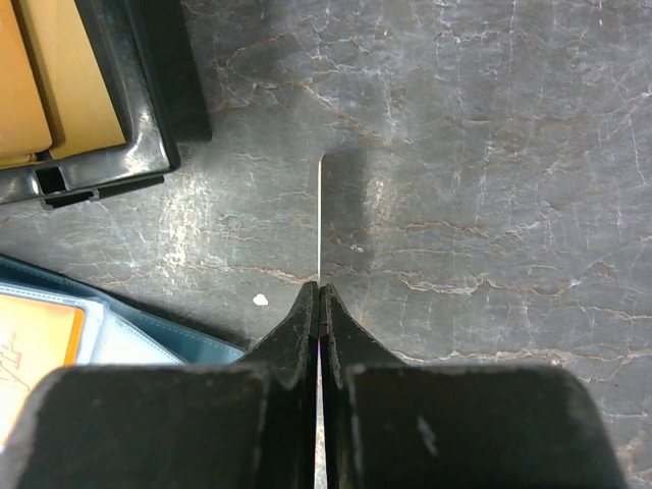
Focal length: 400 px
depth of the point at [194, 206]: 8 in
depth of the point at [118, 147]: 4 in
depth of the point at [636, 84]: 7 in
depth of the point at [379, 206]: 7 in
depth of the point at [581, 470]: 1 in
depth of the point at [548, 116]: 7 in
camera range to the point at [23, 54]: 6 in
